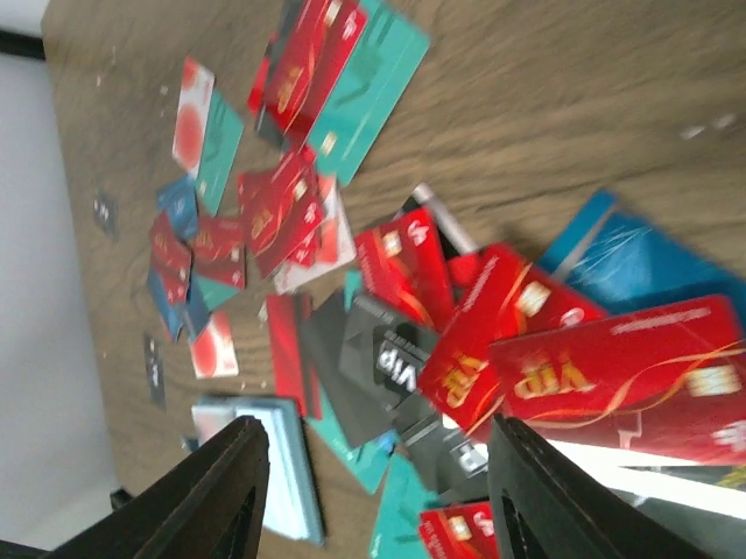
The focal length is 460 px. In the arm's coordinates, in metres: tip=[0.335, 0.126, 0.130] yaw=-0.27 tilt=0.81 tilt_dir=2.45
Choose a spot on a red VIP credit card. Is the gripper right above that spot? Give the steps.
Red VIP credit card: pixel (646, 381)
Going straight down, the gripper lands at: (574, 344)
Error right in the image ≈ 0.024 m
Error up in the image ≈ -0.009 m
Image right, in the arm's axes = (cos(yaw), sin(yaw)) = (cos(-0.27), sin(-0.27)) = (0.964, -0.267)
Image up, in the arm's axes = (-sin(yaw), cos(yaw)) = (0.267, 0.964)
Move = error right × image right + error up × image up = 0.024 × (0.964, -0.267) + (-0.009) × (0.267, 0.964) = (0.021, -0.015) m
New position = tip + move = (0.335, 0.126) + (0.021, -0.015) = (0.356, 0.111) m
Distance to move = √(0.021² + (-0.015)²) = 0.026 m
Lined up (within 0.02 m)? 0.026 ≥ 0.02, so no
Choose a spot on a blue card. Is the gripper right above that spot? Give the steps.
Blue card: pixel (610, 255)
Going straight down, the gripper lands at: (574, 344)
Error right in the image ≈ 0.008 m
Error up in the image ≈ 0.034 m
Image right, in the arm's axes = (cos(yaw), sin(yaw)) = (cos(-0.27), sin(-0.27)) = (0.964, -0.267)
Image up, in the arm's axes = (-sin(yaw), cos(yaw)) = (0.267, 0.964)
Move = error right × image right + error up × image up = 0.008 × (0.964, -0.267) + 0.034 × (0.267, 0.964) = (0.017, 0.031) m
New position = tip + move = (0.335, 0.126) + (0.017, 0.031) = (0.352, 0.157) m
Distance to move = √(0.017² + 0.031²) = 0.035 m
Lined up (within 0.02 m)? 0.035 ≥ 0.02, so no
